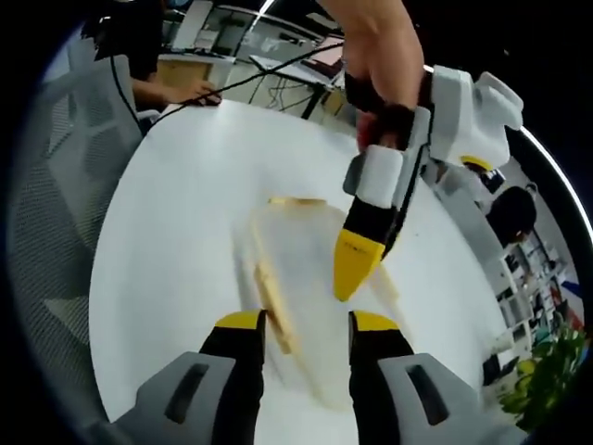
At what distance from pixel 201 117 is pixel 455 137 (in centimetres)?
46.2

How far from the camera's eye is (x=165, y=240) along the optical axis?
164mm

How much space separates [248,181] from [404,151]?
0.232 meters

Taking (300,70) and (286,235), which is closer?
(286,235)

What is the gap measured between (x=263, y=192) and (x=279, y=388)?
245mm

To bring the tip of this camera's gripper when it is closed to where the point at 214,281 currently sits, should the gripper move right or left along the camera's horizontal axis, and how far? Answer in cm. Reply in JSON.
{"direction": "left", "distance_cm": 9.7}

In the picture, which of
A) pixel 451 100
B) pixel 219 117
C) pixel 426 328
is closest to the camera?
pixel 451 100

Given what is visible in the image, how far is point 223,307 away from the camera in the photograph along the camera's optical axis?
15.5 centimetres

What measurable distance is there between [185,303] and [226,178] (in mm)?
184

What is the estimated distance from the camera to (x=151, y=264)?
0.142m

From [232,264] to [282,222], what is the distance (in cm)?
9.2

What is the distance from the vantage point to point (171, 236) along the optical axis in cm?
17.0

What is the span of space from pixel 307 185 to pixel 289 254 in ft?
0.504

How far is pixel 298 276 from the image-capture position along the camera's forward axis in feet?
0.702

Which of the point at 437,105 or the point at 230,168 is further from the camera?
the point at 230,168

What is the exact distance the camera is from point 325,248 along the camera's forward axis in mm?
260

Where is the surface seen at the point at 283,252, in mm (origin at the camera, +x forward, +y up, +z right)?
(226, -32, -25)

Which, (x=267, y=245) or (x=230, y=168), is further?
(x=230, y=168)

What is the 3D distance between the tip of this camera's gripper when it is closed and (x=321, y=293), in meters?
0.087

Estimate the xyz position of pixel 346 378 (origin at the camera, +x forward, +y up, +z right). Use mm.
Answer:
(153, -157, 43)

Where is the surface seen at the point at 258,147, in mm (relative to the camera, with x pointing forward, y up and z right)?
(354, 152, -92)

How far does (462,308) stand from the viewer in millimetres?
334

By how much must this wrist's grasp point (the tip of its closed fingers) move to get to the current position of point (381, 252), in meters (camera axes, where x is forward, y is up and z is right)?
(-0.015, 0.039, 0.035)

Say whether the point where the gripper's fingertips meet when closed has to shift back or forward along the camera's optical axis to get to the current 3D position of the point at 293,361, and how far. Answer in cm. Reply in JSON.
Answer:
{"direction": "forward", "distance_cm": 2.1}

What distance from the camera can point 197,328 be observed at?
0.431 ft

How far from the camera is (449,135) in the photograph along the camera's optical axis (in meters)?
0.085

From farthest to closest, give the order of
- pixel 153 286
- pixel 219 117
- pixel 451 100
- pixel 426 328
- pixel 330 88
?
pixel 330 88
pixel 219 117
pixel 426 328
pixel 153 286
pixel 451 100
